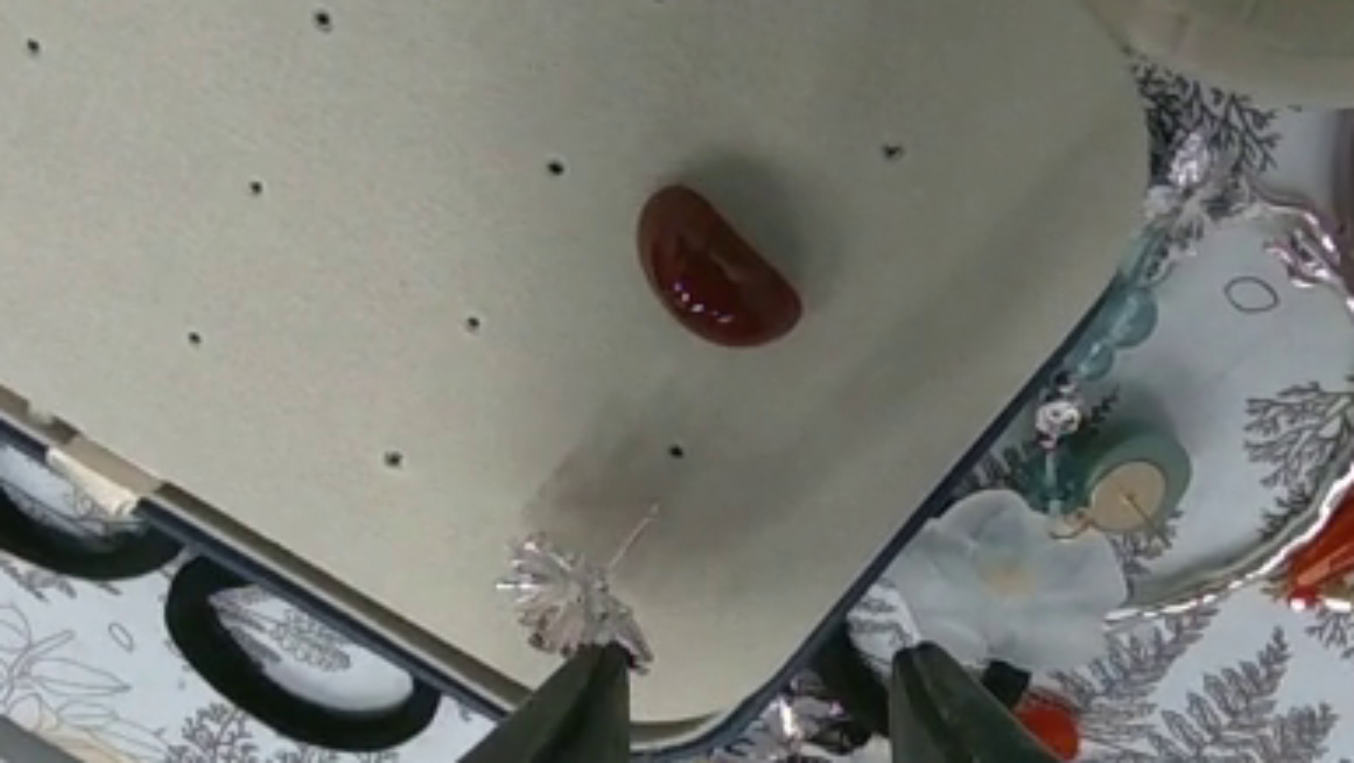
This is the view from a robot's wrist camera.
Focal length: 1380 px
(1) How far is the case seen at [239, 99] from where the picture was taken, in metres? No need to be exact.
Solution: 0.13 m
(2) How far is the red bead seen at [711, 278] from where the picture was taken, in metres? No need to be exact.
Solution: 0.13 m
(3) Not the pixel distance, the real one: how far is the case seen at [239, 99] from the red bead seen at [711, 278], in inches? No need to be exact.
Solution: 2 in
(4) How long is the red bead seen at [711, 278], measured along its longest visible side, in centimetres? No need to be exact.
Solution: 2 cm
